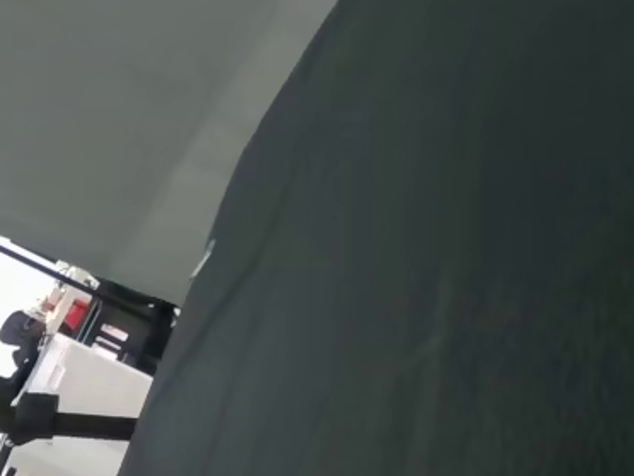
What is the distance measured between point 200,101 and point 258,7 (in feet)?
0.71

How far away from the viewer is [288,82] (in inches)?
36.27

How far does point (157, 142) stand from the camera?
198.0cm

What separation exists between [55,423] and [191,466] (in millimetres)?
324

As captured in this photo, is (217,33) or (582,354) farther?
(217,33)

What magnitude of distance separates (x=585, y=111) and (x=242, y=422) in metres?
0.25

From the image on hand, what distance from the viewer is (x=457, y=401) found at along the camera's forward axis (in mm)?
273

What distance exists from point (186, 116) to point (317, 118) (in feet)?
4.22

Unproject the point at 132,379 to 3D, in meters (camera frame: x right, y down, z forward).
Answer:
(-0.427, 0.328, 2.378)

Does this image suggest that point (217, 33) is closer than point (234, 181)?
No

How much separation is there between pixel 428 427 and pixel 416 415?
11mm

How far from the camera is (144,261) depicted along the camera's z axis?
2.19 metres

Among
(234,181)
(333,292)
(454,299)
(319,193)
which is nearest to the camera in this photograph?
(454,299)

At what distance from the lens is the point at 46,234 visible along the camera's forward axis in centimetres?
212.6

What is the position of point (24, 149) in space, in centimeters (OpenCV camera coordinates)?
(-56.3, -17.2, 197.5)

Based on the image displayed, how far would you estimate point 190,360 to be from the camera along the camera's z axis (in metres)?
0.69

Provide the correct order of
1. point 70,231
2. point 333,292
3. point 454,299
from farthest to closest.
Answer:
1. point 70,231
2. point 333,292
3. point 454,299

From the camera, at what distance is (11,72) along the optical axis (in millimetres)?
1859

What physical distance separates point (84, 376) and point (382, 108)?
6.181 ft

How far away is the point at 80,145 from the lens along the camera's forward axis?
1.98 m

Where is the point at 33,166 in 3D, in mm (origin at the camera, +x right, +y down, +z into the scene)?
(-554, -141, 2001)

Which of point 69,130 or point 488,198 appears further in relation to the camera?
point 69,130

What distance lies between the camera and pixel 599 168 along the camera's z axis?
264 millimetres
